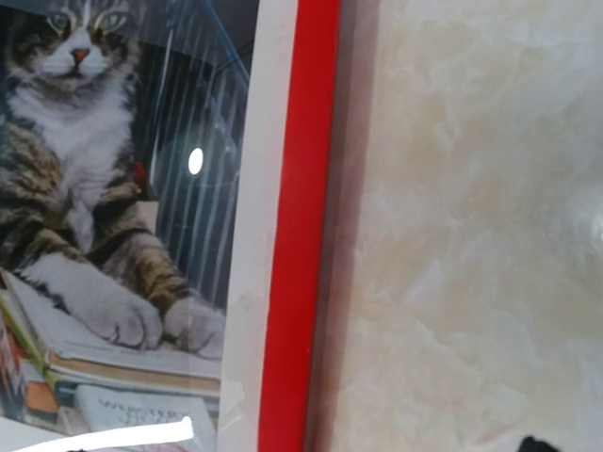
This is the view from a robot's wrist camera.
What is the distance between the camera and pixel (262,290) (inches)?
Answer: Approx. 8.6 in
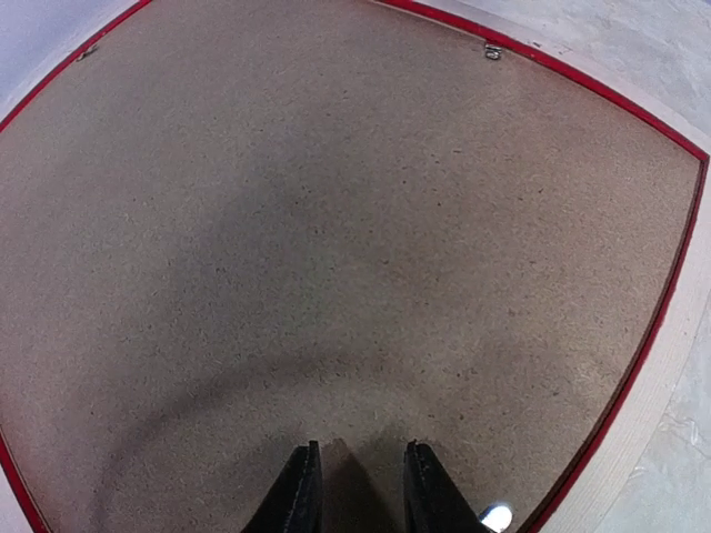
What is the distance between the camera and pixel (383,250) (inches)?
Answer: Approx. 5.3 in
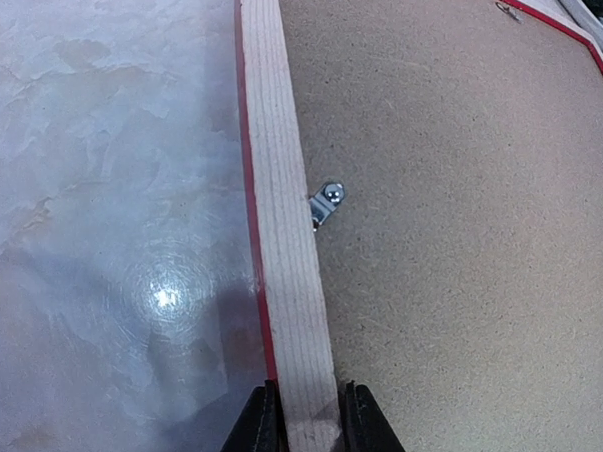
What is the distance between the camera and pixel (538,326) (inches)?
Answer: Approx. 5.1 in
